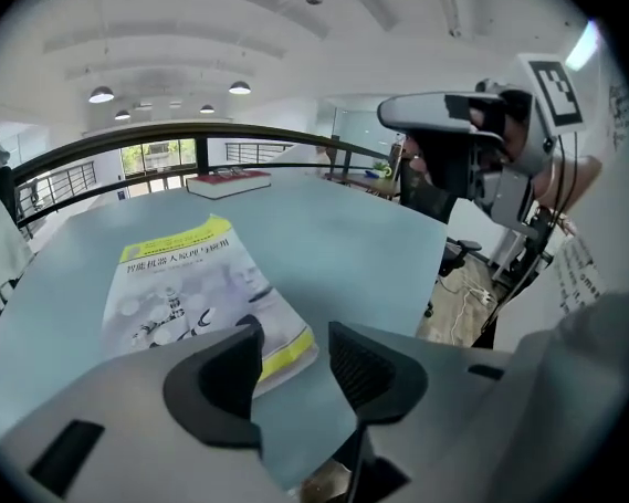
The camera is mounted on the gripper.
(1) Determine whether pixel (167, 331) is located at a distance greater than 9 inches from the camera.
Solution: no
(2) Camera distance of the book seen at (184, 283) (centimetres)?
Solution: Maybe 15.5 centimetres.
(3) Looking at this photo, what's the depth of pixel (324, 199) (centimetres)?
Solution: Depth: 55.2 centimetres.
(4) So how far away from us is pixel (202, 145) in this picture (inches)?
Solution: Approximately 24.8 inches.
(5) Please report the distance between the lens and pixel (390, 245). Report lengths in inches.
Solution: I'd say 13.2 inches.
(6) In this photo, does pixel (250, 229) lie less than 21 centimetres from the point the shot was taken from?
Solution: no
